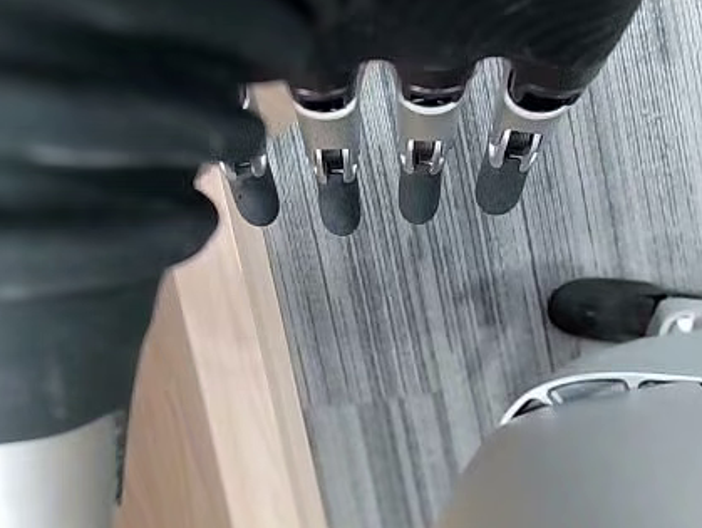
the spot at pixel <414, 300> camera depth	64.6 cm
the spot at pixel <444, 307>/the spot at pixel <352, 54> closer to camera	the spot at pixel <352, 54>
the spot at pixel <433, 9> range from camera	7.0 cm
